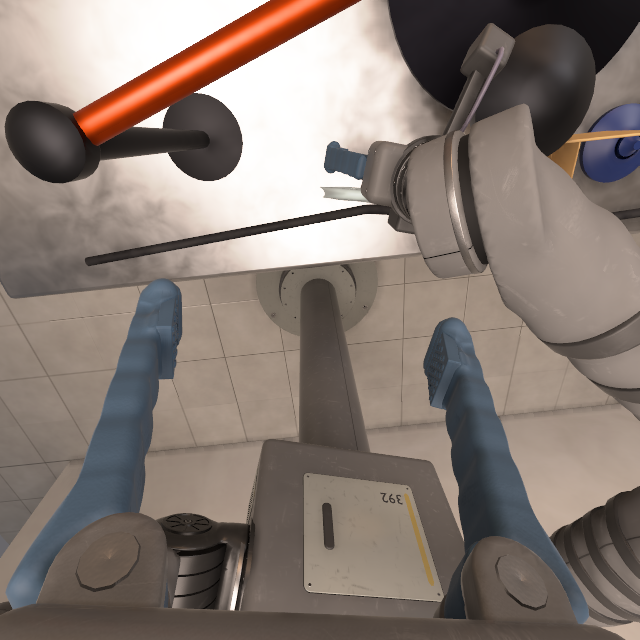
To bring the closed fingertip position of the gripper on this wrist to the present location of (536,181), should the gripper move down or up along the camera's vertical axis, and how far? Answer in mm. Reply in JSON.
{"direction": "up", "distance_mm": 66}

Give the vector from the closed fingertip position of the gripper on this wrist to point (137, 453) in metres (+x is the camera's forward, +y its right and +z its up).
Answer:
(-0.092, -0.040, -0.030)

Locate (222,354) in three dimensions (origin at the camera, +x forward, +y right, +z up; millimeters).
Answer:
(1725, -489, -173)

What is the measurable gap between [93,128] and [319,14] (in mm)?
147

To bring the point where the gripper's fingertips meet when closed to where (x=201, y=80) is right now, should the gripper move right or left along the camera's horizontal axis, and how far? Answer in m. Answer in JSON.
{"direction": "left", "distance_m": 0.064}

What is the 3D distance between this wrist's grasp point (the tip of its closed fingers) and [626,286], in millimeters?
166

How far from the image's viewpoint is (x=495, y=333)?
1741 mm

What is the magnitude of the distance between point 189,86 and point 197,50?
19mm

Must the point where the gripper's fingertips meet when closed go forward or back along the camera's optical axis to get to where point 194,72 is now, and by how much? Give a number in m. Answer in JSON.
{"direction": "forward", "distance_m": 0.020}

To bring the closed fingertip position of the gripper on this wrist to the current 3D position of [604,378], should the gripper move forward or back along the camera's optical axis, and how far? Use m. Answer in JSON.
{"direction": "forward", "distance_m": 0.036}

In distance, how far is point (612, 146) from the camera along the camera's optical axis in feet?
1.779

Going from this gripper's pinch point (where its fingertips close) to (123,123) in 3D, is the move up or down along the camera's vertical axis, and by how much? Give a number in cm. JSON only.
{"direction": "up", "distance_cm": 12.3}

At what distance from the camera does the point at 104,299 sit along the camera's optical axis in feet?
5.114

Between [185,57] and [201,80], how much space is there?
13 mm

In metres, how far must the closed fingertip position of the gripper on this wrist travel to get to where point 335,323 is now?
0.918

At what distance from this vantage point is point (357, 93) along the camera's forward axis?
20.33 inches

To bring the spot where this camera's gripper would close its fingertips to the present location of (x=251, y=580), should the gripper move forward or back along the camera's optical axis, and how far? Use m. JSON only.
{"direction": "forward", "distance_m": 0.221}

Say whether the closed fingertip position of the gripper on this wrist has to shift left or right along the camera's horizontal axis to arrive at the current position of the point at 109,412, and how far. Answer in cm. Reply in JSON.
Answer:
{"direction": "left", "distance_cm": 5.1}

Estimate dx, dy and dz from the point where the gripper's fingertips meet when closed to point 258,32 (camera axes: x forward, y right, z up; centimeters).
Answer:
(1.3, -2.9, 16.1)

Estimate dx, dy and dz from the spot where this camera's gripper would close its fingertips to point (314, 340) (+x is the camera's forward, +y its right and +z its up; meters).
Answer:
(0.816, -0.011, -0.056)
